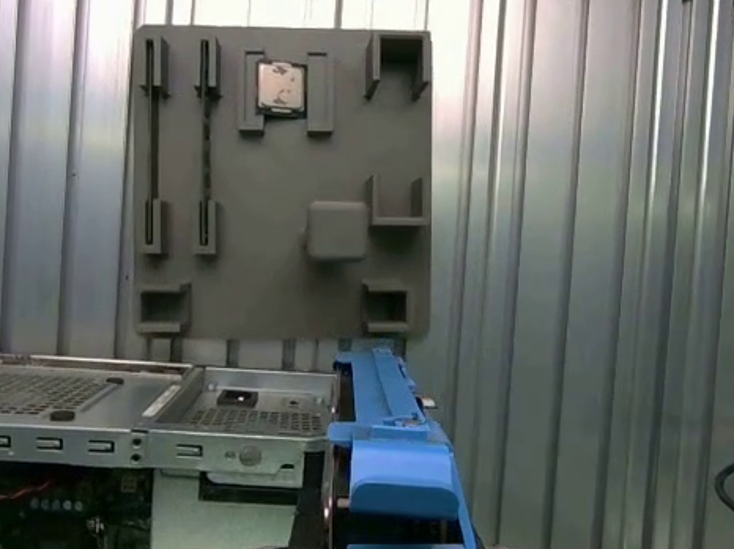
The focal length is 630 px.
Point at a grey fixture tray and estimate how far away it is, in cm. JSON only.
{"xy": [284, 140], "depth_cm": 43.2}
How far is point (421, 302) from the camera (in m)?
0.444
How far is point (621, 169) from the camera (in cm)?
45.8
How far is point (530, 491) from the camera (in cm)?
45.7
